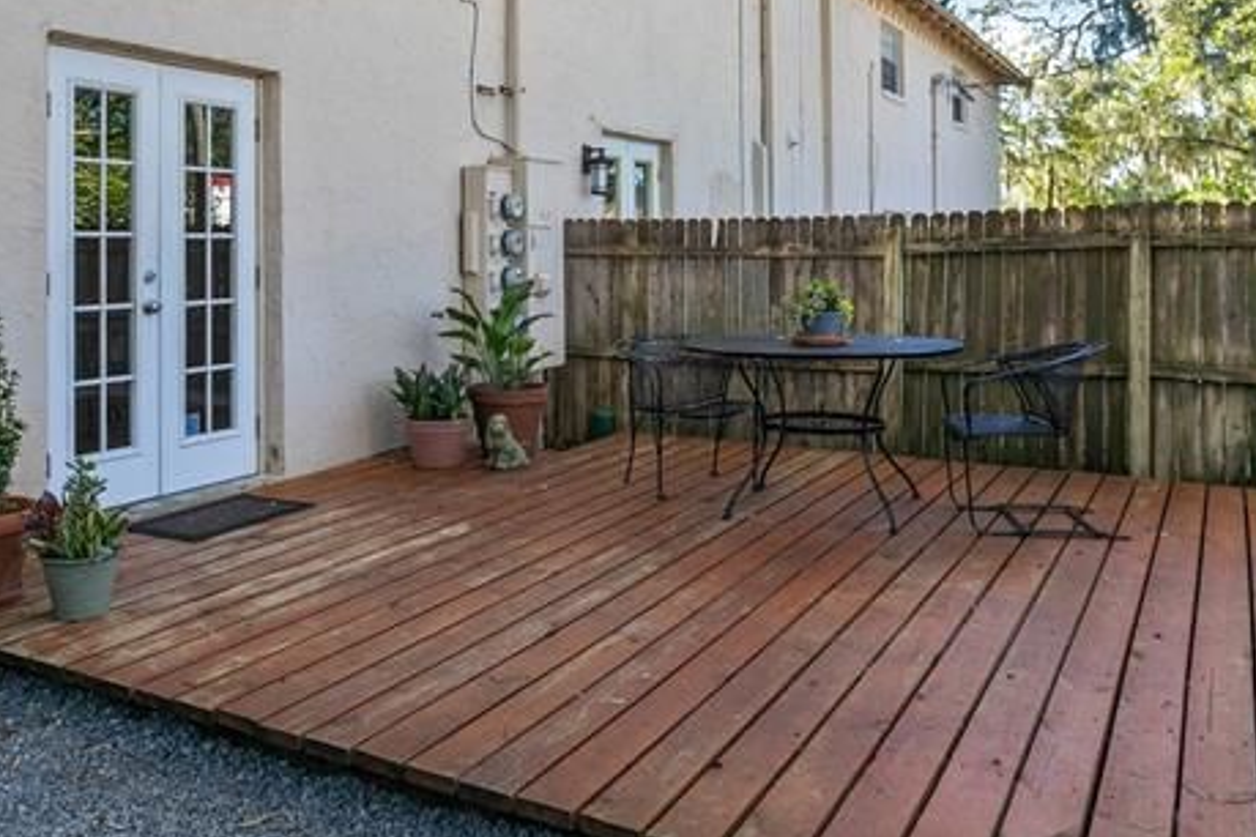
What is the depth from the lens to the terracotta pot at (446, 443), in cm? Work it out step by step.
Edge pixels: (407, 443), (477, 443)
Physical size parallel to the image plane ≈ 36.9 cm
Apparent size = 477 − 407 = 70 px
Focal length ≈ 1160 px
Depth = focal length × physical size / apparent size = 1160 × 36.9 / 70 = 611.5 cm
